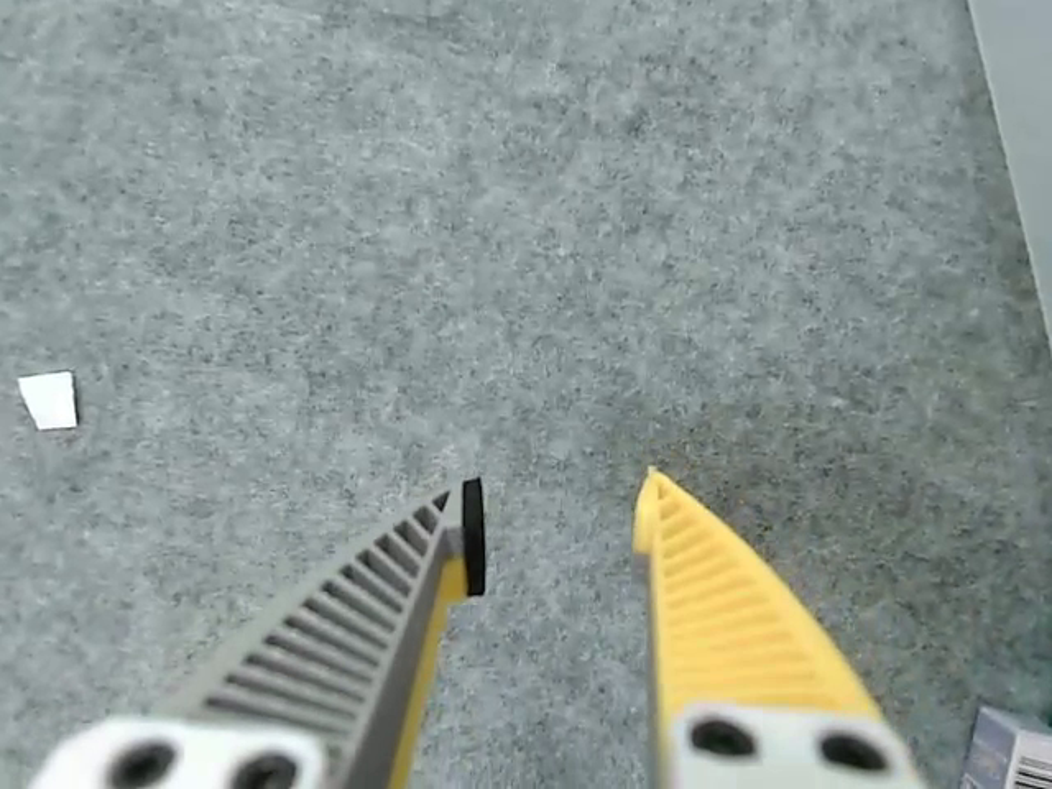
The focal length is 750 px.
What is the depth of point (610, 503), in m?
0.19
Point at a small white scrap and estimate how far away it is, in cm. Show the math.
Position in the image: (48, 400)
Endpoints: (45, 373), (50, 429)
Span in pixels = √((50 - 45)² + (429 - 373)²) = 56 px
Real span ≈ 1.4 cm
Depth = focal length × real span / span in pixels = 750 × 1.4 / 56 = 18.8 cm
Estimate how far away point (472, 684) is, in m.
0.19
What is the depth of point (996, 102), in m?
0.19
